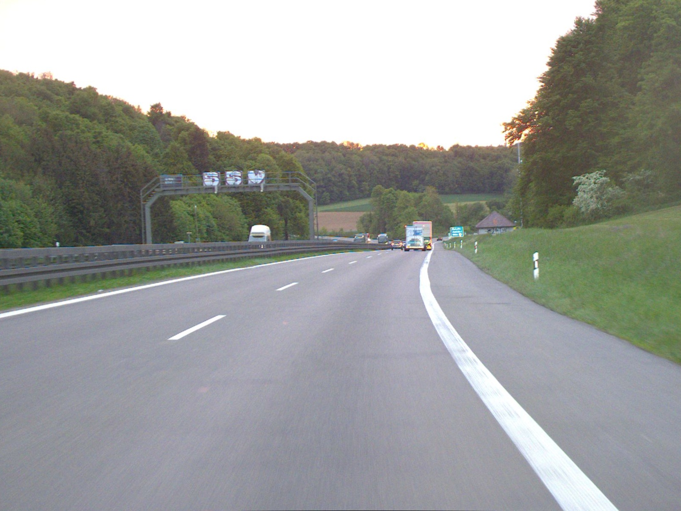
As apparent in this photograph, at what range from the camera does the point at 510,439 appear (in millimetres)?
11087

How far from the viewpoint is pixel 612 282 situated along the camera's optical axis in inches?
1224

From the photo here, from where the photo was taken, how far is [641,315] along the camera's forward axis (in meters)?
23.4

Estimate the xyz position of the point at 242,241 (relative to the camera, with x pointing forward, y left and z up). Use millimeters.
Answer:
(66794, 4490, 652)

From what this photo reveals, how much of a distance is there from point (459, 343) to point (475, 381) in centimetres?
545

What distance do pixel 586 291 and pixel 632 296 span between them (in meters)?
5.43

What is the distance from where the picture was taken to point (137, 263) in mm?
43327

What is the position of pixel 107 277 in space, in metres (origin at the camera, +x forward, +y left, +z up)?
(40.90, 6.51, -0.63)

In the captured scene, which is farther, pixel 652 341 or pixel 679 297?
pixel 679 297

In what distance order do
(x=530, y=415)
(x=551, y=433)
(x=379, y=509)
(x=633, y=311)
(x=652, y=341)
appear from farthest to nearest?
(x=633, y=311) > (x=652, y=341) > (x=530, y=415) > (x=551, y=433) > (x=379, y=509)

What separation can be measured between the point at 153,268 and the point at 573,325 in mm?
24607

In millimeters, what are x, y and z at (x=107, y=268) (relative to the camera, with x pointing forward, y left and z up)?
(39122, 6243, -332)

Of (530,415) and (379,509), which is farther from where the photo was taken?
(530,415)

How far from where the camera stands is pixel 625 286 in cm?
2795

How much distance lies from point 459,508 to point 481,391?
617 centimetres

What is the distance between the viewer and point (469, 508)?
8.26m

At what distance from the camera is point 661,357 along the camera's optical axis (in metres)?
18.7

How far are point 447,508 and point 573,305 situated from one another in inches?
841

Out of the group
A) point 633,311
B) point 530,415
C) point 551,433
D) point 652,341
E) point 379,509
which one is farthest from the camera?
point 633,311

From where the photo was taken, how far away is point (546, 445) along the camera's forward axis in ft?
35.3

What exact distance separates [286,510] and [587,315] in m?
18.9

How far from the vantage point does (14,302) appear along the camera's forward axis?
2905 cm
